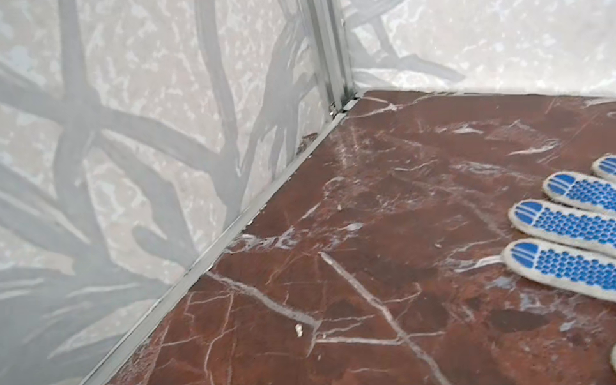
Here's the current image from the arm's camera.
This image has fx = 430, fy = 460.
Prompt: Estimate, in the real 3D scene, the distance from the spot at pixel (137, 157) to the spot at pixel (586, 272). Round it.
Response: 32 centimeters.

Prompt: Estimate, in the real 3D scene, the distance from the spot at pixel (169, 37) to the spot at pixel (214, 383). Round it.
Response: 26 centimeters.

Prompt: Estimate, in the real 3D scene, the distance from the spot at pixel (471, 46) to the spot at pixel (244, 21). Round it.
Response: 23 centimeters.

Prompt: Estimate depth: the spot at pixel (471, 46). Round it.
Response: 44 centimeters.

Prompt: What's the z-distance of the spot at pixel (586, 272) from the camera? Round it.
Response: 24 centimeters.

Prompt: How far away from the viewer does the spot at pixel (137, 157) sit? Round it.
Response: 35 centimeters.

